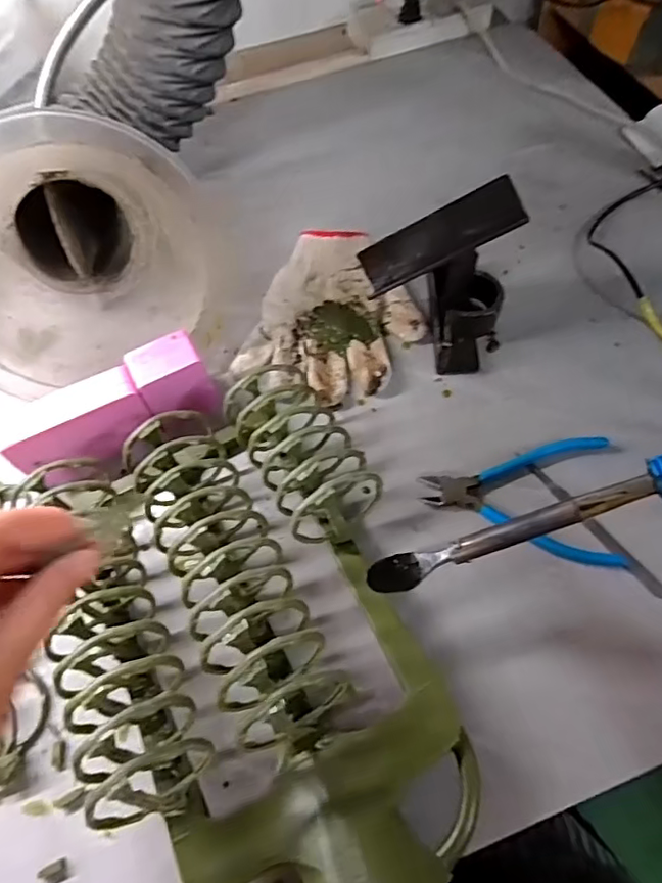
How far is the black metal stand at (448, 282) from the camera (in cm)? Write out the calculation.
Edge pixels: (373, 296), (527, 214)
Actual span across the line of sight ≈ 14.5 cm
Apparent span = √((527 − 373)² + (296 − 214)²) = 174 px
Focal length ≈ 580 px
Depth = focal length × actual span / apparent span = 580 × 14.5 / 174 = 48.3 cm
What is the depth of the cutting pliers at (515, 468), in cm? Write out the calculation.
Edge pixels: (420, 477), (628, 567)
Actual span across the line of sight ≈ 17.4 cm
Apparent span = √((628 − 420)² + (567 − 477)²) = 227 px
Depth = focal length × actual span / apparent span = 580 × 17.4 / 227 = 44.5 cm
